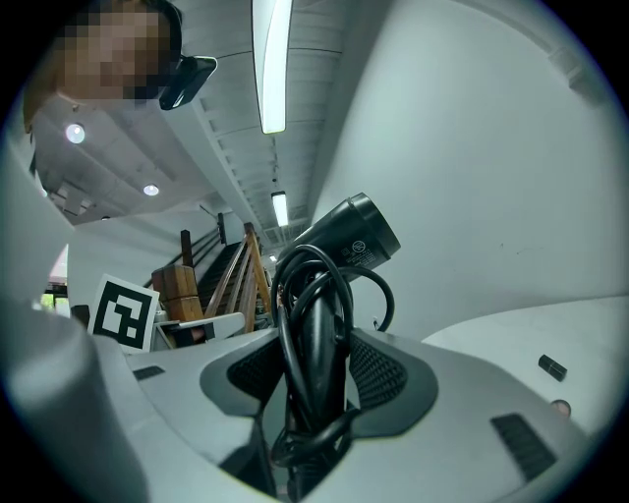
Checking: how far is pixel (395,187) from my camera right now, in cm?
80.6 centimetres
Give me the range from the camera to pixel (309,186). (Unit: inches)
104.0 inches
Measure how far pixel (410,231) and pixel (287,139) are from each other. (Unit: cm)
169.4 centimetres
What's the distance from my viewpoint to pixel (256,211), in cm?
295.8 centimetres
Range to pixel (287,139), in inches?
59.5 inches
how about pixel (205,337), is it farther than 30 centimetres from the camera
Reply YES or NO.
NO
